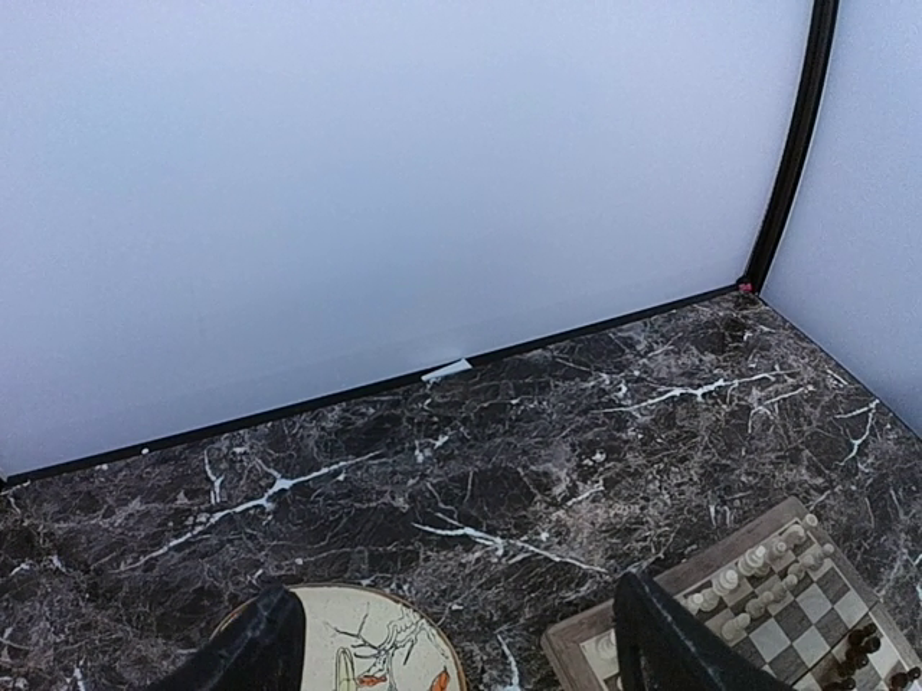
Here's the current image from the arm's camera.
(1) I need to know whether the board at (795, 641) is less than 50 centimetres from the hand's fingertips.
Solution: Yes
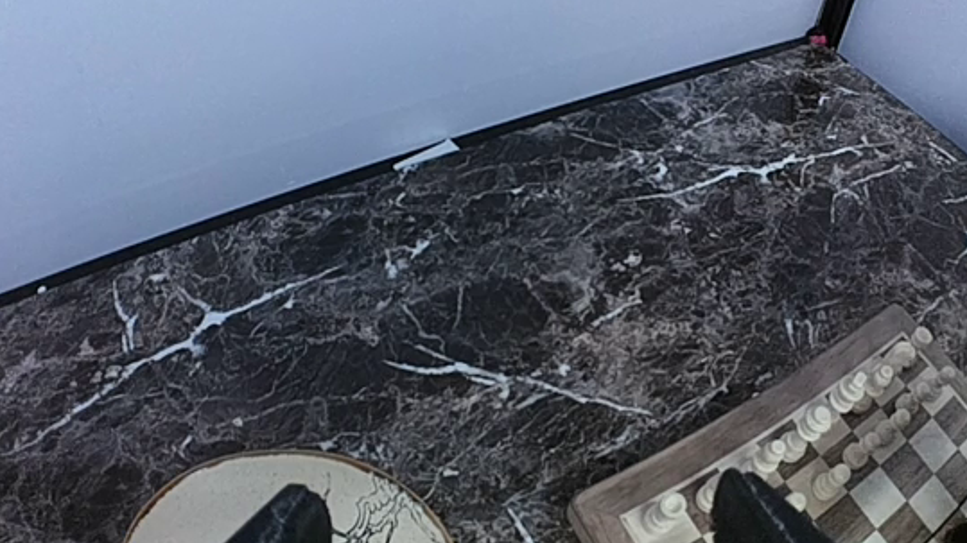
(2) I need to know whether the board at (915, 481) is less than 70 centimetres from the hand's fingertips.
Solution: Yes
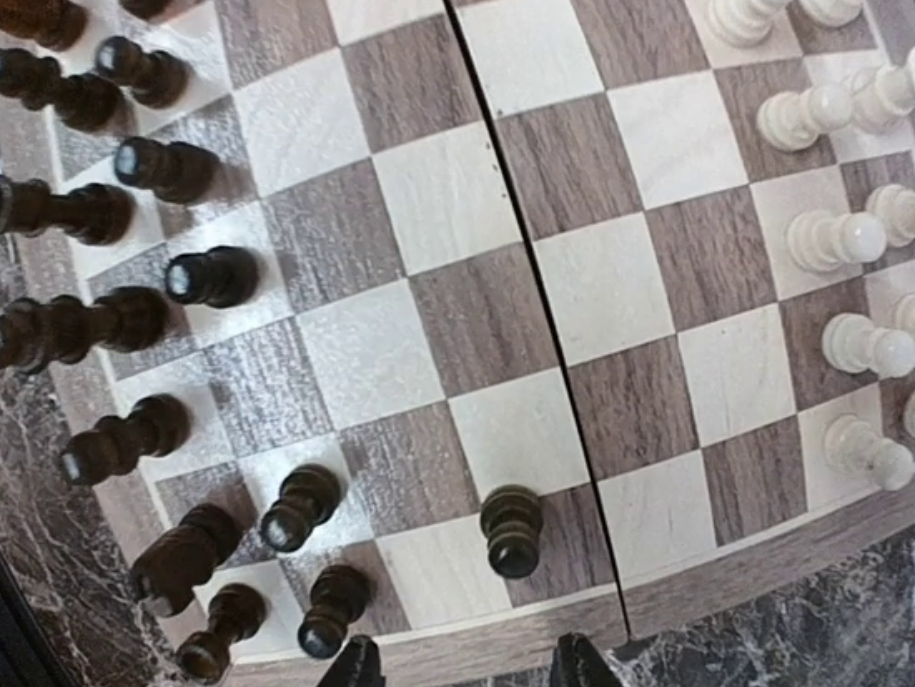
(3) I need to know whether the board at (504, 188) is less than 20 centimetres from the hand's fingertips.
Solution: Yes
